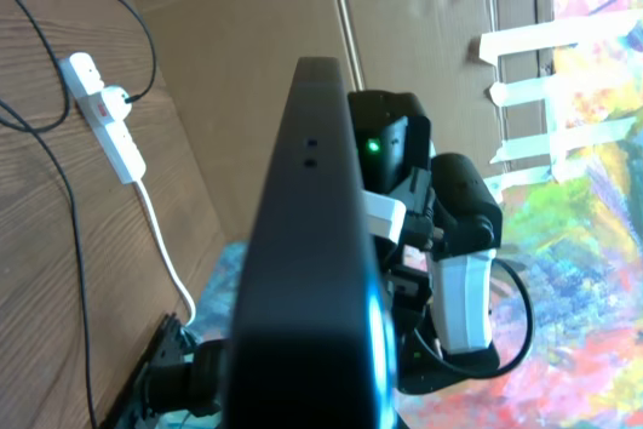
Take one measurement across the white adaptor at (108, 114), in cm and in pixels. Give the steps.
Actual size ≈ 6.8 cm
Opposite edges: (91, 125), (130, 103)
Size in the image = √((130 - 91)² + (125 - 103)²) = 45 px
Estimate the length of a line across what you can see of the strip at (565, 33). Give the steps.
Actual size ≈ 32.7 cm
Opposite edges: (480, 51), (638, 19)
Size in the image = √((638 - 480)² + (51 - 19)²) = 161 px
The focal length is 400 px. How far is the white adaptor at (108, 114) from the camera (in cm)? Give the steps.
Depth = focal length · actual size / size in the image = 400 · 6.8 / 45 = 60.4 cm
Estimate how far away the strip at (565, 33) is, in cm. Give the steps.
Depth = focal length · actual size / size in the image = 400 · 32.7 / 161 = 81.2 cm
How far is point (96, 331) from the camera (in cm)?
51.8
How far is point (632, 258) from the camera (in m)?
1.060
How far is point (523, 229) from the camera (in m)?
1.039
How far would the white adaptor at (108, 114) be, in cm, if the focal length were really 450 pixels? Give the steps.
Depth = focal length · actual size / size in the image = 450 · 6.8 / 45 = 68.0 cm
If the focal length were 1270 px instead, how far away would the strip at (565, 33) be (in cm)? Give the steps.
Depth = focal length · actual size / size in the image = 1270 · 32.7 / 161 = 257.9 cm
